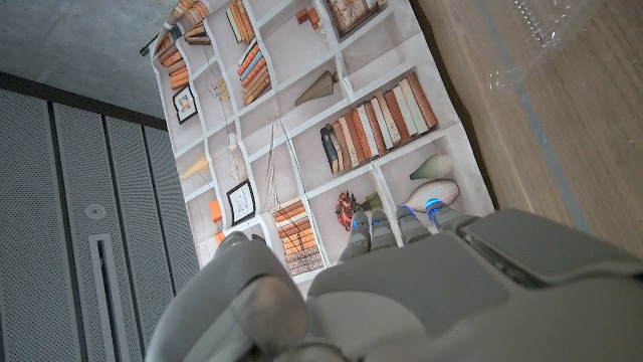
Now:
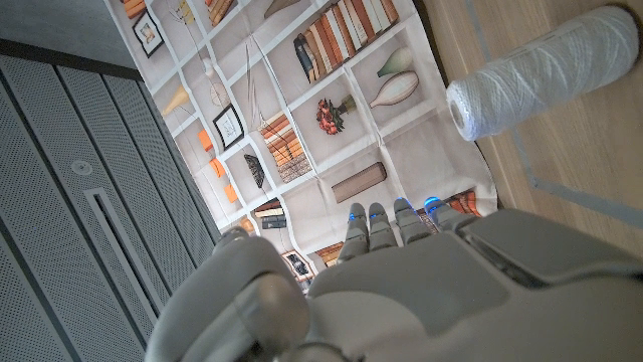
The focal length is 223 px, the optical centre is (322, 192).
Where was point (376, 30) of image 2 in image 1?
[411, 132]
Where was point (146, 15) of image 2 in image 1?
[187, 88]
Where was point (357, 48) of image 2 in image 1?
[388, 147]
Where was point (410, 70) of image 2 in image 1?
[449, 179]
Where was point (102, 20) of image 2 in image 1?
[156, 84]
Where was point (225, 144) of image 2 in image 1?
[234, 219]
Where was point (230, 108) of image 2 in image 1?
[246, 183]
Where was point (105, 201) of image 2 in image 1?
[107, 248]
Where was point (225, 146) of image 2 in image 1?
[234, 221]
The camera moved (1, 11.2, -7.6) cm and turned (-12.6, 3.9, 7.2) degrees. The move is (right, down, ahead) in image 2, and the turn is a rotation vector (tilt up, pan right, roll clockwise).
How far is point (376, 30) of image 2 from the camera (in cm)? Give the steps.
Match in image 1: (411, 132)
Lens distortion: small, but non-square pixels can throw off triangulation
Depth ≈ 53.8 cm
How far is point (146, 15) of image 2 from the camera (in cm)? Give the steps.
Match in image 1: (187, 88)
Lens distortion: small, but non-square pixels can throw off triangulation
Depth ≈ 74.8 cm
